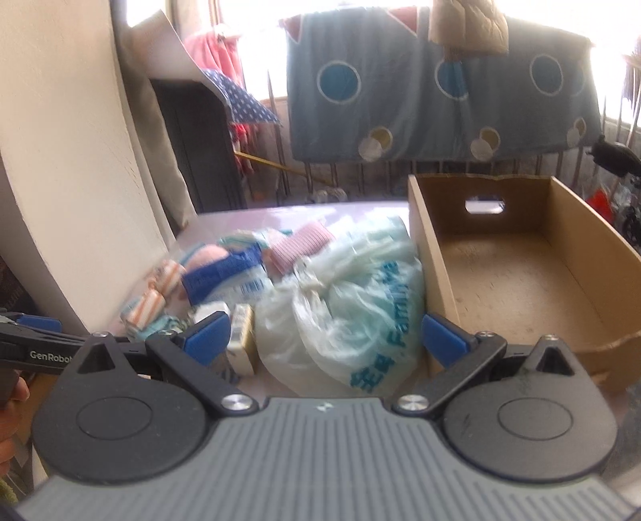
please estimate depth for pixel (422, 216)
Report lengths in m. Answer in a sentence. Answer: The camera is separated from pixel (422, 216) by 0.350m.
What depth would a depth sensor at the camera report for pixel (239, 11) in m? Answer in a sentence. Answer: The z-distance from the camera to pixel (239, 11) is 1.396m.
Work out whether pixel (134, 298) or pixel (438, 35) is the more distant one. Answer in a sentence. Answer: Of pixel (134, 298) and pixel (438, 35), the more distant from the viewpoint is pixel (438, 35).
Range to pixel (271, 116) in m? Answer in a sentence. Answer: Pixel (271, 116) is at a depth of 1.026m.
Work out how far pixel (453, 133) is from the camera's viewpoint. Report lengths in m. Answer in a sentence. Answer: The depth of pixel (453, 133) is 1.350m.
Give me the depth of pixel (436, 68). Report lengths in m. Answer in a sentence. Answer: Measured from the camera, pixel (436, 68) is 1.191m away.
